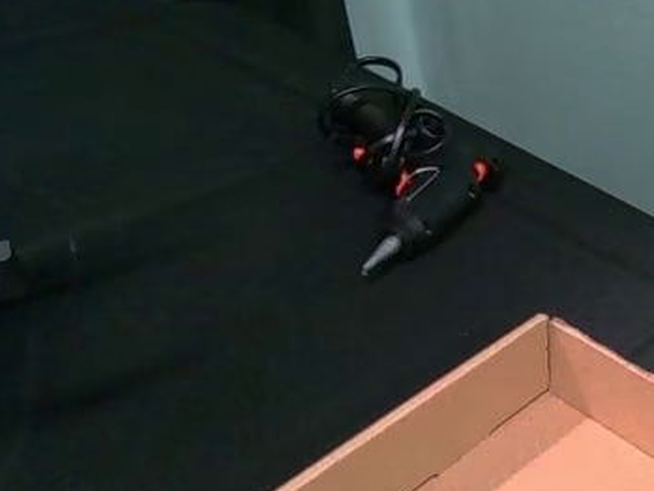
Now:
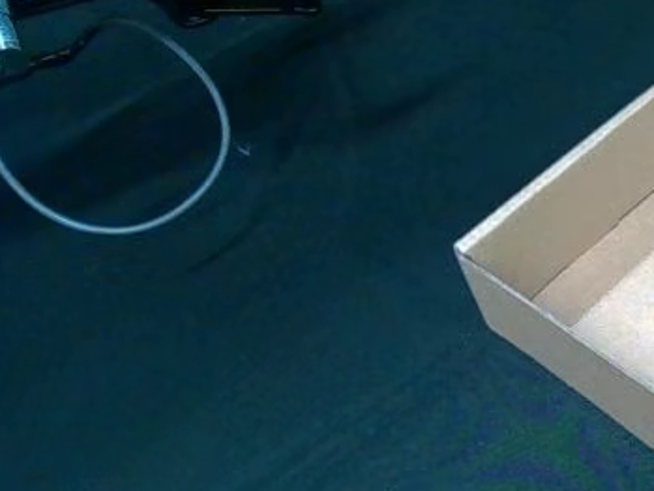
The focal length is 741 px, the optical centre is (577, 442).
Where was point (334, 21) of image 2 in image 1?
[54, 278]
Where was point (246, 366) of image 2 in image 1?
out of view
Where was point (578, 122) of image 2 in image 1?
[289, 440]
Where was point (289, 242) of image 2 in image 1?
out of view
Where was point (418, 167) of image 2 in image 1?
[93, 479]
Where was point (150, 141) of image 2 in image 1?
out of view
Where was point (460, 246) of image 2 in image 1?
out of view
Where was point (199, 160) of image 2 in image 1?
out of view
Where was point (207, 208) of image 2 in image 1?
out of view
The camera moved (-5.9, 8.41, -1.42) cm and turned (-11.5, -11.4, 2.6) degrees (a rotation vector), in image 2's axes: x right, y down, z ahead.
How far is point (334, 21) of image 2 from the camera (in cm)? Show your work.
Same point in image 1: (54, 278)
Lens distortion: too large to triangulate
Depth by eye ≈ 40.6 cm
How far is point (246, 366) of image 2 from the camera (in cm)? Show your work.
Same point in image 1: out of view, so can't triangulate
Depth by eye ≈ 28.4 cm
